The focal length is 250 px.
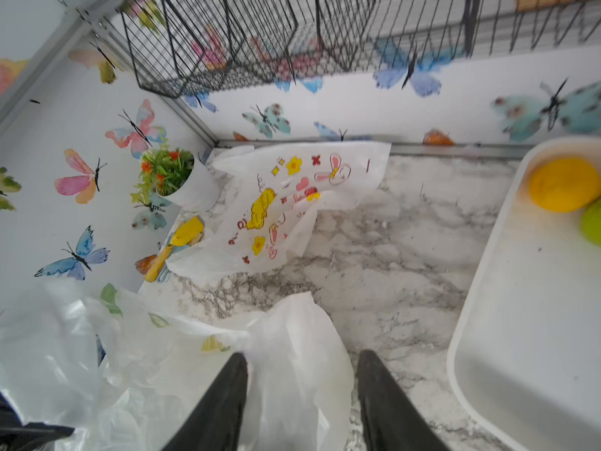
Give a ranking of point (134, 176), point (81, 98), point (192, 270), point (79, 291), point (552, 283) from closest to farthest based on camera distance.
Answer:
point (79, 291) < point (552, 283) < point (192, 270) < point (81, 98) < point (134, 176)

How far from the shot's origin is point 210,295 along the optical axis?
0.571 metres

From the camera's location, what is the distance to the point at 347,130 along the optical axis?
0.568 metres

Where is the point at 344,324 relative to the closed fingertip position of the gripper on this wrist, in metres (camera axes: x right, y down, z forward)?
(0.075, 0.104, 0.331)

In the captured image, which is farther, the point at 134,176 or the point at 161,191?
the point at 134,176

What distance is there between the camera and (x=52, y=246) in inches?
22.52

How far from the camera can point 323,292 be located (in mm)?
463

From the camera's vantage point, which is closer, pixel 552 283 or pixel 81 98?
pixel 552 283

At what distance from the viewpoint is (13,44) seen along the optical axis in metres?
0.470

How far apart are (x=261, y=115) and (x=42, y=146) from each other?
0.484m

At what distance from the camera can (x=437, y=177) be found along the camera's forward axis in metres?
0.461

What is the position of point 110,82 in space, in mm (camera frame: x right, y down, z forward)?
(-466, -325, 604)

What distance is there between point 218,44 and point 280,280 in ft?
1.475

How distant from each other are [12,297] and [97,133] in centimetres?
38.3

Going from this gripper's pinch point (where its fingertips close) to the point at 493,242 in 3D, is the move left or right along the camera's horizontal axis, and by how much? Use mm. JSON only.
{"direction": "right", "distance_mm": 259}

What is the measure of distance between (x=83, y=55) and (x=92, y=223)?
362 mm

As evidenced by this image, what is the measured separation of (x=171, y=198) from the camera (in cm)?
60.3

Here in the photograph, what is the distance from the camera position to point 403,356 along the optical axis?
0.375m

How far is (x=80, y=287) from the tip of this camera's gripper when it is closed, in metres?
0.160

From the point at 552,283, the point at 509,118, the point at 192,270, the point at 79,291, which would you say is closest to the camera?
the point at 79,291

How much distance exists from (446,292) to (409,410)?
14.64 inches

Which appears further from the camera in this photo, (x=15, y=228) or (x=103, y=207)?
(x=103, y=207)

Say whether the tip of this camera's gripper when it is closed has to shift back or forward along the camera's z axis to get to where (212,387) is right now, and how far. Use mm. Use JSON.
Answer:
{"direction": "back", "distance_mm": 20}

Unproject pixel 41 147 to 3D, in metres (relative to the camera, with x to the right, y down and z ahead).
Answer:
(-0.559, -0.157, 0.530)

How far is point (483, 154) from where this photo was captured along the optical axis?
45.1 centimetres

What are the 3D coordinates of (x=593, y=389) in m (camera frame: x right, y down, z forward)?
(0.326, 0.170, 0.288)

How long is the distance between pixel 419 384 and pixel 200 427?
0.383 meters
